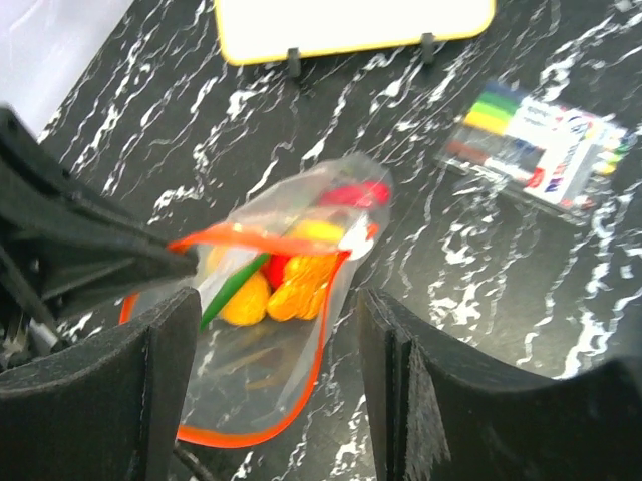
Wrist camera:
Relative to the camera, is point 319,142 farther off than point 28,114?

no

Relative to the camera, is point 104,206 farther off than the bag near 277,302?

no

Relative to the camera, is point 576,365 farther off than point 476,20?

no

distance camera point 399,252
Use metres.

0.438 meters

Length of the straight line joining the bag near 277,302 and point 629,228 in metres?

0.322 meters

